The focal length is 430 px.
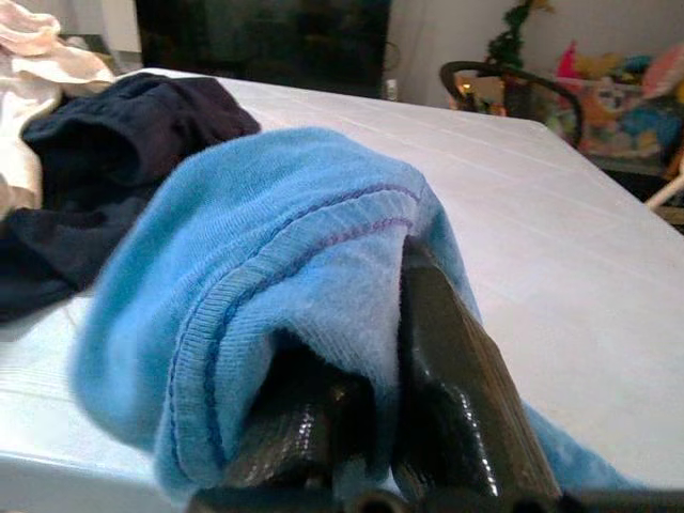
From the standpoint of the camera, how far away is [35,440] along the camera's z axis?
16.6 cm

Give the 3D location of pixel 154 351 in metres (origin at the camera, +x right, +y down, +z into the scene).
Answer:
(-0.030, 0.015, 0.067)

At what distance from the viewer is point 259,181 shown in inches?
3.49

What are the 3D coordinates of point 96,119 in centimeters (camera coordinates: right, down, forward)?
(-16.2, -8.7, 28.2)

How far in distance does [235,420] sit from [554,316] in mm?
267

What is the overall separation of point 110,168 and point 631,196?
21.26 inches

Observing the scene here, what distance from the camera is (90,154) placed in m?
0.286

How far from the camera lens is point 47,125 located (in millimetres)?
297

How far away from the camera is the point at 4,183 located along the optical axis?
255mm

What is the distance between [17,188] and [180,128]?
0.365ft

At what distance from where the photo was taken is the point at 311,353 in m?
0.062

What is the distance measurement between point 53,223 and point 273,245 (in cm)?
24.1

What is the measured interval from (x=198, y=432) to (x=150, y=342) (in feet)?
0.053

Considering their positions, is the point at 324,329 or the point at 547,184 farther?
the point at 547,184

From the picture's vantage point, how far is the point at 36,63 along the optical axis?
0.358 metres

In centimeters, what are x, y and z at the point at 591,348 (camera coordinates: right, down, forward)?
(14.7, 5.7, 25.6)

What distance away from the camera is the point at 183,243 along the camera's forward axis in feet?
0.276

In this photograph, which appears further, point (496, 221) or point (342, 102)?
point (342, 102)

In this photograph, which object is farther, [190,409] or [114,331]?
[114,331]

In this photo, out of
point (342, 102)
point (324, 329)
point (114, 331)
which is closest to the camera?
point (324, 329)

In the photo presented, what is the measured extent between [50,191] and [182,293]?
0.277m

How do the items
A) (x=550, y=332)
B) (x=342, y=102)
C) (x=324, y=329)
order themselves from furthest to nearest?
(x=342, y=102) > (x=550, y=332) > (x=324, y=329)

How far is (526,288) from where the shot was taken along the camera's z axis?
0.307 m
